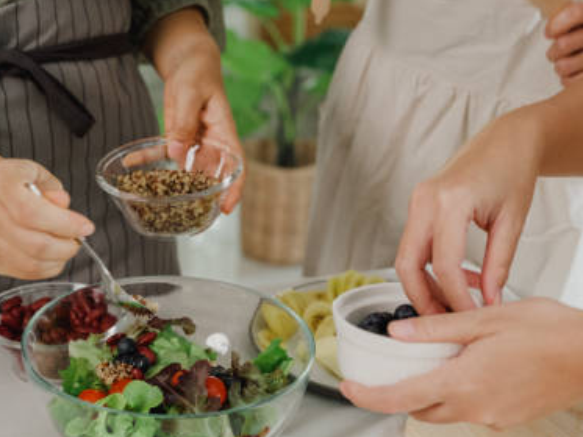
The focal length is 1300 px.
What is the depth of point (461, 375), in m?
0.954
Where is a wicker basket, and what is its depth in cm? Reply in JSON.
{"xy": [275, 203], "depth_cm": 251.4}
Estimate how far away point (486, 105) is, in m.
1.449
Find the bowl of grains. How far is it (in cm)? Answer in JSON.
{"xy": [169, 183], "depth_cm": 118.7}
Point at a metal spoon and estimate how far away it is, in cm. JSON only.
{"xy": [105, 273], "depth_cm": 110.4}
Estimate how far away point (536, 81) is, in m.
1.409
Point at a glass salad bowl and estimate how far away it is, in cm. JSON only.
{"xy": [172, 380], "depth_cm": 99.9}
